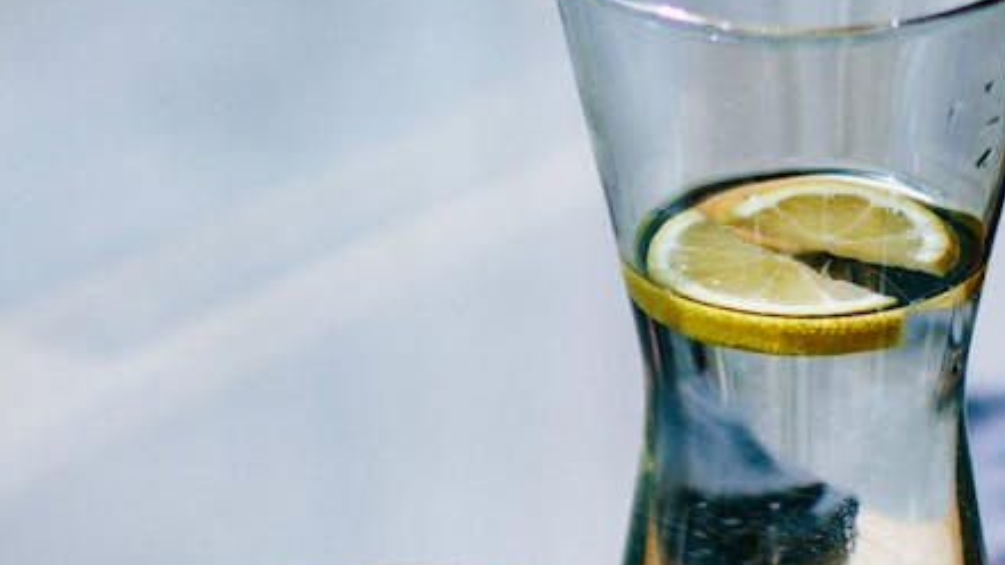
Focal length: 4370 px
Measure how far the lemon slice located at <753, 292> and the glass carafe located at <807, 422> are from each other. 2.6 cm
Quick question, how long is the lemon slice in water located at <798, 265>? 6.5 cm
